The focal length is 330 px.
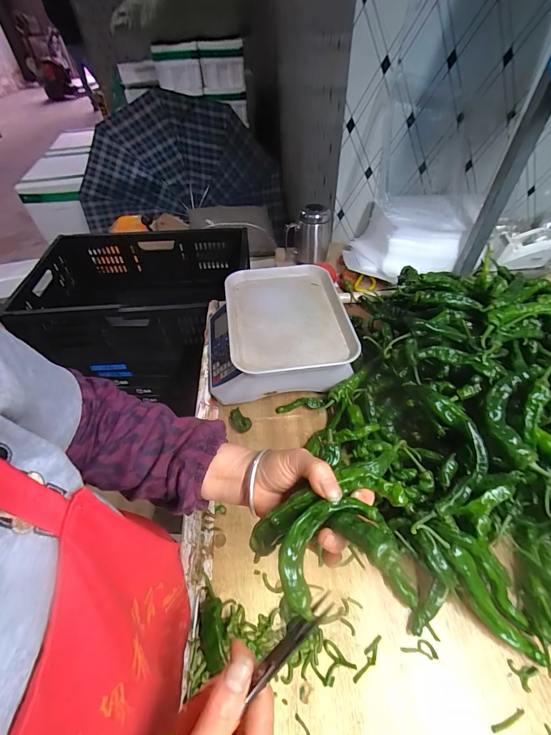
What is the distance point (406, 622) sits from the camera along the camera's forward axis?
40.8 centimetres

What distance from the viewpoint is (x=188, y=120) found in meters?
1.704

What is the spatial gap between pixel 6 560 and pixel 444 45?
99.1 cm

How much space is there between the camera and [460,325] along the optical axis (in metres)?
0.505

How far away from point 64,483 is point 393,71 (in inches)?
35.27

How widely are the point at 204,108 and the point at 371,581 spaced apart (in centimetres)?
203.4

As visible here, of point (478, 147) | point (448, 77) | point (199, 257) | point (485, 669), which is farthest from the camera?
point (199, 257)

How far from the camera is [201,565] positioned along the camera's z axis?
44.9 cm

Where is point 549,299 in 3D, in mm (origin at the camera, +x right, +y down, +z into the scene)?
(401, -100, 488)

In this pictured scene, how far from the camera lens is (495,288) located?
1.627 feet

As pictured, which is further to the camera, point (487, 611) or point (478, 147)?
point (478, 147)

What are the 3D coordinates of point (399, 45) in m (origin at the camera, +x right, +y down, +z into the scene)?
(0.243, -0.630, 0.654)

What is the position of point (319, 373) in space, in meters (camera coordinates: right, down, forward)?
(0.075, 0.011, 0.570)

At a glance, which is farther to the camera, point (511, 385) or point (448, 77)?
point (448, 77)

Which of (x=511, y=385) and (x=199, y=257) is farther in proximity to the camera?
(x=199, y=257)

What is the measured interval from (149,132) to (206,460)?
202.4cm

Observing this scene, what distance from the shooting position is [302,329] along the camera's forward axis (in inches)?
23.49

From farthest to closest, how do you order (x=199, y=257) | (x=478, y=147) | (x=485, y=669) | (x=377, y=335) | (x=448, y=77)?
(x=199, y=257), (x=478, y=147), (x=448, y=77), (x=377, y=335), (x=485, y=669)

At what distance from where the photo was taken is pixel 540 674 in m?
0.375

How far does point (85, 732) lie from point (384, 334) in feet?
1.870

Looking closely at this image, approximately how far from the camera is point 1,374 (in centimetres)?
19.4

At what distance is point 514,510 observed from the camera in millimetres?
420

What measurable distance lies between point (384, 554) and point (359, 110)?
0.859 meters
